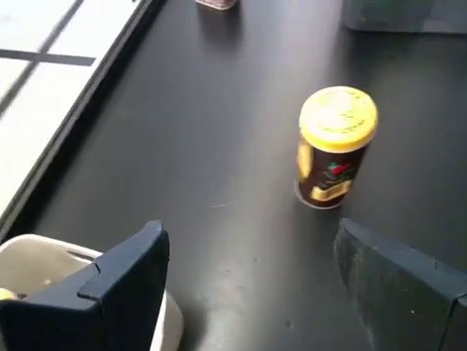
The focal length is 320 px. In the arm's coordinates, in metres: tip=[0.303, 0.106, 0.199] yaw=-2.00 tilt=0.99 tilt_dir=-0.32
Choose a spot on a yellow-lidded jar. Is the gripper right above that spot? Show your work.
Yellow-lidded jar: pixel (338, 114)
Going straight down, the gripper lands at: (274, 341)
Gap right in the picture ~ 0.059 m
Gap up in the picture ~ 0.112 m
Picture right, in the arm's axes = (cos(yaw), sin(yaw)) = (cos(-2.00), sin(-2.00)) = (-0.416, -0.909)
Picture up, in the arm's axes = (-sin(yaw), cos(yaw)) = (0.909, -0.416)
Move = gap right * picture right + gap up * picture up = 0.059 * (-0.416, -0.909) + 0.112 * (0.909, -0.416) = (0.077, -0.100) m
Goal = tip + move = (0.303, 0.106) + (0.077, -0.100) = (0.380, 0.006) m
Distance to move = sqrt(0.077**2 + (-0.100)**2) = 0.126 m
Lined up (within 0.02 m)? 0.126 >= 0.02, so no
